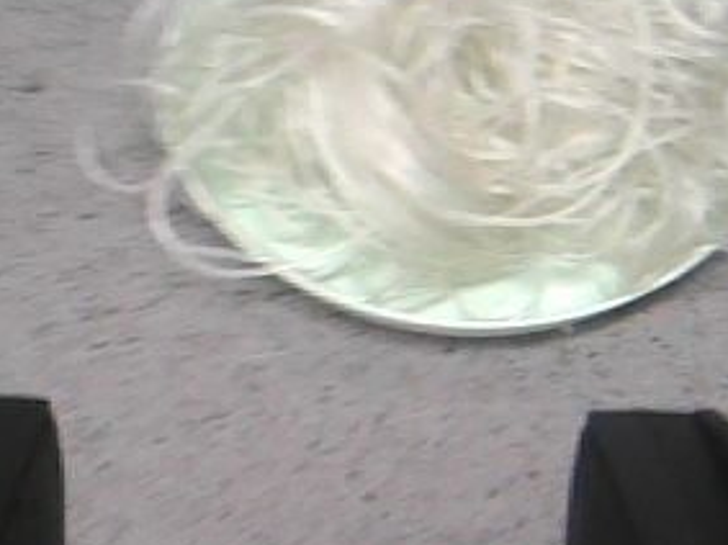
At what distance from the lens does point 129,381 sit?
336 millimetres

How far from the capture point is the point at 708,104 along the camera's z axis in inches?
12.78

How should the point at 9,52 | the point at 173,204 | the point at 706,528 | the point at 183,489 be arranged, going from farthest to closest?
the point at 9,52 > the point at 173,204 > the point at 183,489 > the point at 706,528

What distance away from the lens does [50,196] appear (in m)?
0.370

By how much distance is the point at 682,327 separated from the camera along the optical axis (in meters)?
0.346

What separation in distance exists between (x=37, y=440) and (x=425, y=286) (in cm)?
23.5

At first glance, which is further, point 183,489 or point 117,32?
point 117,32

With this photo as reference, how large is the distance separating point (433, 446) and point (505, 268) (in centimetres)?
5.0

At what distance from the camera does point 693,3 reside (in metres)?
0.330

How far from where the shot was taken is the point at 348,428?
32.9 cm

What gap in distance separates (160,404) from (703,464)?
0.795ft

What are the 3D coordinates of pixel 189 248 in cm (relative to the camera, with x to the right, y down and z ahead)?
(-5.0, -0.7, 36.0)

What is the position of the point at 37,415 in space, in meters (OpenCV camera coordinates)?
(-0.028, 0.012, 0.107)

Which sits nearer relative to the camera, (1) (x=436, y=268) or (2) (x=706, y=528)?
(2) (x=706, y=528)

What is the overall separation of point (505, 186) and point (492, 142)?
0.039ft

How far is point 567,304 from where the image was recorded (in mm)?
329

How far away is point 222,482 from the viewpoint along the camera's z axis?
1.053ft

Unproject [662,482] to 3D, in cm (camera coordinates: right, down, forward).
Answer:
(2.4, 1.7, 10.2)

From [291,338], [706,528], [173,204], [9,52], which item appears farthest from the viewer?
[9,52]

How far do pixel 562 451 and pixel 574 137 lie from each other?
8.0 cm

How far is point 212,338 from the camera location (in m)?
0.343

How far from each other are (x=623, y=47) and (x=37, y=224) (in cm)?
17.2

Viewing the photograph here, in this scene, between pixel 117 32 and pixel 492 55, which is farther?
pixel 117 32
